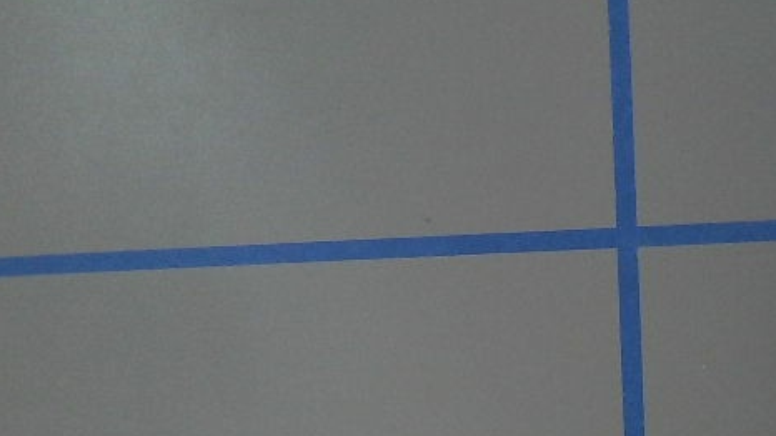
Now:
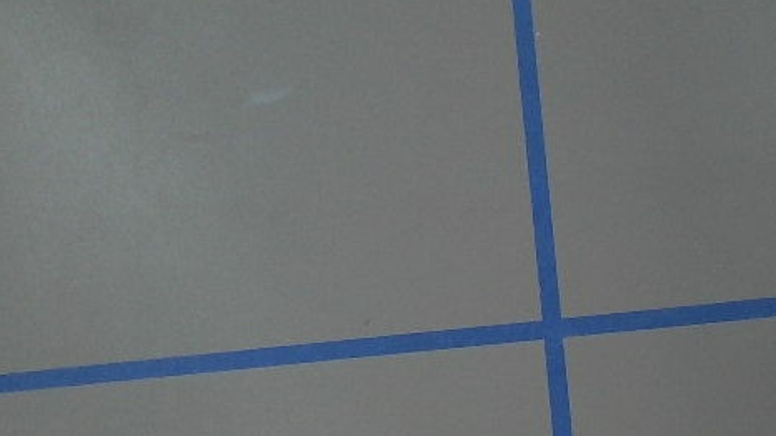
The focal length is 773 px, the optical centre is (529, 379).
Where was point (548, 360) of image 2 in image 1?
[620, 271]
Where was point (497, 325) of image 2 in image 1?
[567, 230]
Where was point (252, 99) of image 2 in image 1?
out of view
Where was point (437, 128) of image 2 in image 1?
[513, 12]
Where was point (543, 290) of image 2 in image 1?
[619, 195]
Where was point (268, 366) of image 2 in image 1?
[322, 262]
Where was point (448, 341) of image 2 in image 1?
[514, 245]
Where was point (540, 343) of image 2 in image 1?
[612, 252]
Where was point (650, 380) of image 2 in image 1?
[728, 298]
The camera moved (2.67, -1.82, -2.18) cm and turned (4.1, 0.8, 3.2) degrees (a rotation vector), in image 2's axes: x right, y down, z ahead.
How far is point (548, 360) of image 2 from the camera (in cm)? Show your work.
In image 1: (620, 271)
Lens distortion: small
With the camera's turn undone = (620, 271) rotated by (-4.1, -0.8, -3.2) degrees = (604, 322)
Disparity in x = 604 - 548 = 56 px
Pixels from centre = 604 - 529 = 75 px
Depth = (focal length × move right - pixels from centre × move ahead) / disparity = (773 × 2.67 - 75 × (-2.18)) / 56 = (2063.91 - (-163.5)) / 56 = 2227.41 / 56 = 39.8 cm
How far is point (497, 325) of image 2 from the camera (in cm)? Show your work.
In image 1: (567, 230)
Lens distortion: small
With the camera's turn undone = (567, 230) rotated by (-4.1, -0.8, -3.2) degrees = (549, 285)
Disparity in x = 549 - 497 = 52 px
Pixels from centre = 549 - 529 = 20 px
Depth = (focal length × move right - pixels from centre × move ahead) / disparity = (773 × 2.67 - 20 × (-2.18)) / 52 = (2063.91 - (-43.6)) / 52 = 2107.51 / 52 = 40.5 cm
